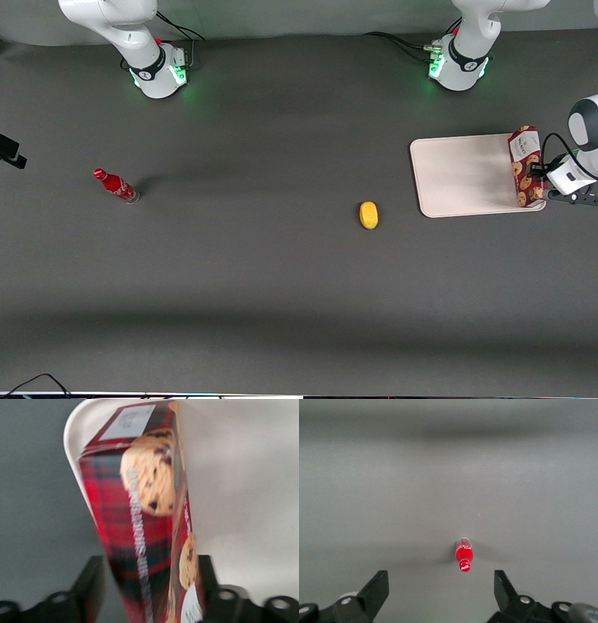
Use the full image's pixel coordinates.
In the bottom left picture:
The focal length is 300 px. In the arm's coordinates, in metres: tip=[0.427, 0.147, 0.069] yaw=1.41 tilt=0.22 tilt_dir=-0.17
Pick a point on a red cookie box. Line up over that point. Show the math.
Red cookie box: at (144, 512)
Spot straight below the gripper: (147, 565)
Gap right in the picture ≈ 0.003 m
Gap up in the picture ≈ 0.055 m
Picture right, in the arm's axes = (cos(yaw), sin(yaw)) = (cos(1.41), sin(1.41)) = (0.160, 0.987)
Picture up, in the arm's axes = (-sin(yaw), cos(yaw)) = (-0.987, 0.160)
Move = gap right * picture right + gap up * picture up = 0.003 * (0.160, 0.987) + 0.055 * (-0.987, 0.160) = (-0.054, 0.012) m
Goal = tip + move = (0.427, 0.147) + (-0.054, 0.012) = (0.373, 0.159) m
Length of the move = sqrt((-0.054)^2 + 0.012^2) = 0.055 m
Lined up before moving (within 0.02 m)? 0.055 >= 0.02, so no
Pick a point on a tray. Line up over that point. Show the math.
Tray: at (291, 473)
Spot straight below the gripper: (147, 565)
Gap right in the picture ≈ 0.097 m
Gap up in the picture ≈ 0.029 m
Picture right, in the arm's axes = (cos(yaw), sin(yaw)) = (cos(1.41), sin(1.41)) = (0.160, 0.987)
Picture up, in the arm's axes = (-sin(yaw), cos(yaw)) = (-0.987, 0.160)
Move = gap right * picture right + gap up * picture up = 0.097 * (0.160, 0.987) + 0.029 * (-0.987, 0.160) = (-0.013, 0.100) m
Goal = tip + move = (0.427, 0.147) + (-0.013, 0.100) = (0.414, 0.247) m
Length of the move = sqrt((-0.013)^2 + 0.100^2) = 0.101 m
Lined up before moving (within 0.02 m)? 0.101 >= 0.02, so no
